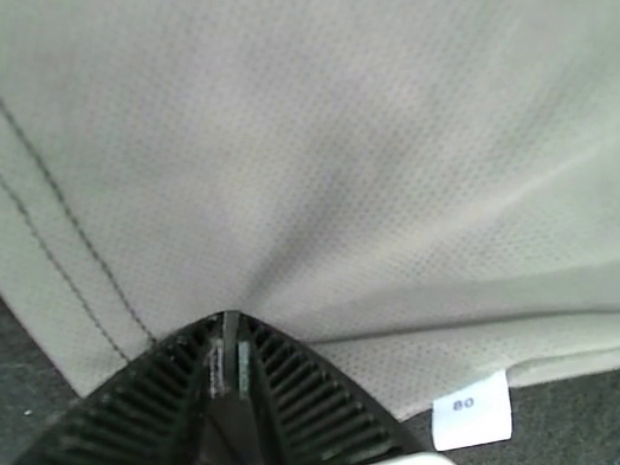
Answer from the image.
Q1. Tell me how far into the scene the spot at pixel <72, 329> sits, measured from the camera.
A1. 12.7 centimeters

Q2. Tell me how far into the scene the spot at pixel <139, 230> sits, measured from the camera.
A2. 12.2 centimeters

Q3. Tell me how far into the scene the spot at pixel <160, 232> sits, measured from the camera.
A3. 12.3 centimeters

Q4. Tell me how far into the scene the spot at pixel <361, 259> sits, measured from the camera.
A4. 13.0 centimeters

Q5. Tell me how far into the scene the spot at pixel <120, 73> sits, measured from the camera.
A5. 10.6 centimeters

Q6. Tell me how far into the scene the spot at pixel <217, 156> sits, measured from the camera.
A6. 11.6 centimeters

